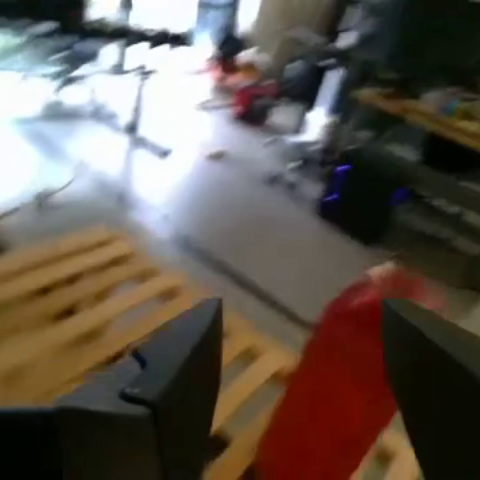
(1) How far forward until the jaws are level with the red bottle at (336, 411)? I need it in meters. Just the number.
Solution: 0.065
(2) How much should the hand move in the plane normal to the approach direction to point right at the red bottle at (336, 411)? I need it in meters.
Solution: right: 0.024, then down: 0.090
